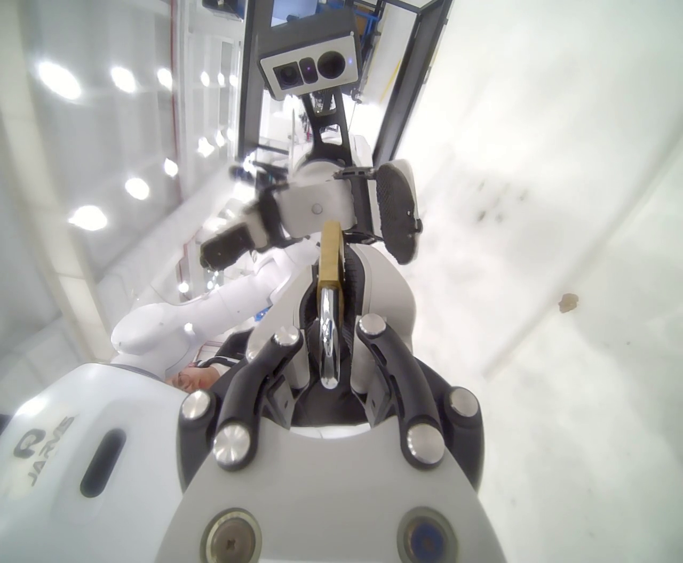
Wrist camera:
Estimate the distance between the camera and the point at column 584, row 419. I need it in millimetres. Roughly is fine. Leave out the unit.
139
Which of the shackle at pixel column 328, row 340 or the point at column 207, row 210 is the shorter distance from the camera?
shackle at pixel column 328, row 340
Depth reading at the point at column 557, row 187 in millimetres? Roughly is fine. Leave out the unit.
177
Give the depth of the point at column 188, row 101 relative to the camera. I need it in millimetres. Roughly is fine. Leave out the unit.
4171
